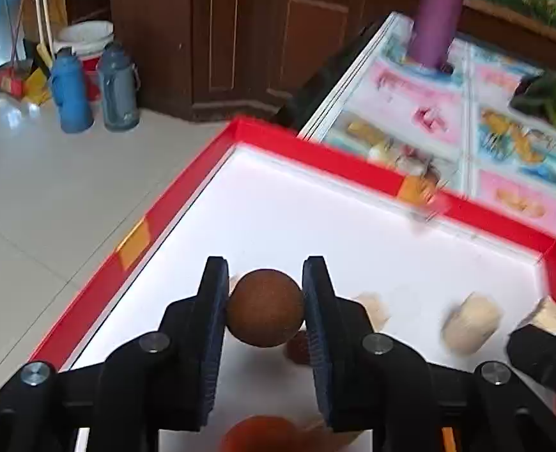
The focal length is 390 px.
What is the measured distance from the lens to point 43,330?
905 millimetres

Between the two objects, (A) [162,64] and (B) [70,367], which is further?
(A) [162,64]

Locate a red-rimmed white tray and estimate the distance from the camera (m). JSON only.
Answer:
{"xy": [139, 242], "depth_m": 0.193}

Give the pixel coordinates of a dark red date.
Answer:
(299, 348)

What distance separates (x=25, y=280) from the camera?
3.262 ft

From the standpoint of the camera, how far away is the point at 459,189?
31.0 cm

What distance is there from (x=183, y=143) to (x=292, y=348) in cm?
143.8

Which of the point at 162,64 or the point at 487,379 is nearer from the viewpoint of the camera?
the point at 487,379

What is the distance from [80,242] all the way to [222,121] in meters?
0.820

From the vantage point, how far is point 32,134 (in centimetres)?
144.5

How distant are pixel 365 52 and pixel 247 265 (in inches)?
14.22

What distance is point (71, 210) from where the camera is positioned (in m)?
1.204

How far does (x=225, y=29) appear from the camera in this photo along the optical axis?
4.429 feet

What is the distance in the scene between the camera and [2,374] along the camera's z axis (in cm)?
78.8

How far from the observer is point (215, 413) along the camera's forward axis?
16.0 centimetres

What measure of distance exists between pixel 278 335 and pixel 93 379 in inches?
2.30

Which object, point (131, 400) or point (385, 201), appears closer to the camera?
point (131, 400)

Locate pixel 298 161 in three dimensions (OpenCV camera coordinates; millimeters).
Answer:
(15, -45, 273)

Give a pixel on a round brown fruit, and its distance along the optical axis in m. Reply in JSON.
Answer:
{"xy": [265, 312], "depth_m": 0.113}

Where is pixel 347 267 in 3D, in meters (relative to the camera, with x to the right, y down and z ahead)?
(0.041, 0.025, 0.229)
